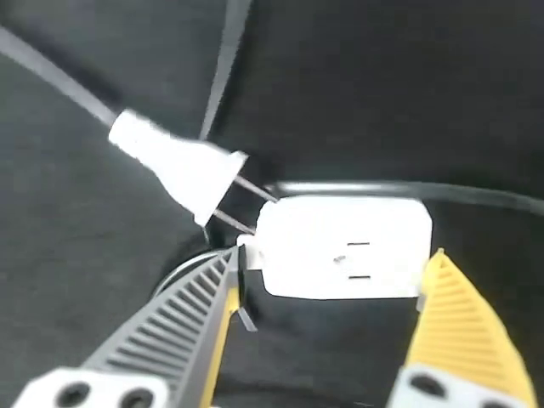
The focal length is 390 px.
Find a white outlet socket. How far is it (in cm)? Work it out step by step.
Location: (344, 246)
Edge pixels: (248, 246), (429, 250)
Apparent span = √((429 - 248)² + (250 - 246)²) = 181 px
Physical span ≈ 5.4 cm
Distance = focal length × physical span / apparent span = 390 × 5.4 / 181 = 11.6 cm
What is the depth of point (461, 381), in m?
0.072
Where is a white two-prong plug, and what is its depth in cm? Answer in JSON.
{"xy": [179, 166], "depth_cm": 11.1}
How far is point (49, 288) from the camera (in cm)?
14.4
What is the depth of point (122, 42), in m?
0.121
